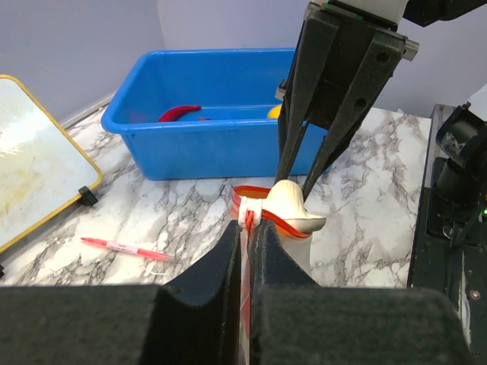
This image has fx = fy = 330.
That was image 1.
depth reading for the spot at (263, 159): 53.9cm
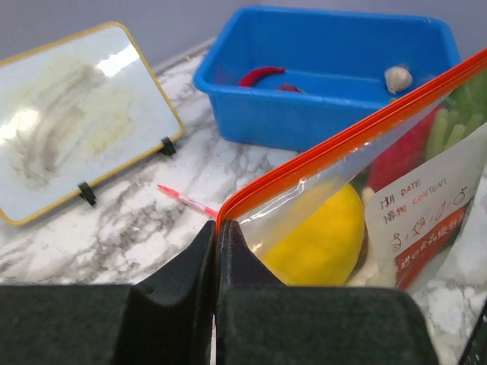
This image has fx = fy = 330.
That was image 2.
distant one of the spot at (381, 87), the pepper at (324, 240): the spot at (381, 87)
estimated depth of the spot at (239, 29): 64.0cm
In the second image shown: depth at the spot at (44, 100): 47.3cm
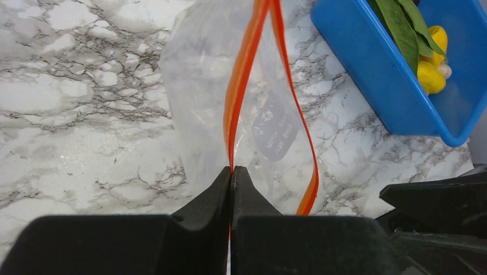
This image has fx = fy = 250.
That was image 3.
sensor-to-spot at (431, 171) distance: 59.8cm
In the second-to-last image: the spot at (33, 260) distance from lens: 43.5cm
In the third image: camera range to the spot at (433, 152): 60.8cm
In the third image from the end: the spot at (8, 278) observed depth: 44.7cm
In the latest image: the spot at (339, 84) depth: 51.3cm
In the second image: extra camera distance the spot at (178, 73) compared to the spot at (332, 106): 29.9cm
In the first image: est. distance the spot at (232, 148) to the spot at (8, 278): 34.7cm
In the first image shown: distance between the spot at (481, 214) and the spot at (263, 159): 35.0cm
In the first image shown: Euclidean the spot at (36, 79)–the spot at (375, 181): 68.4cm
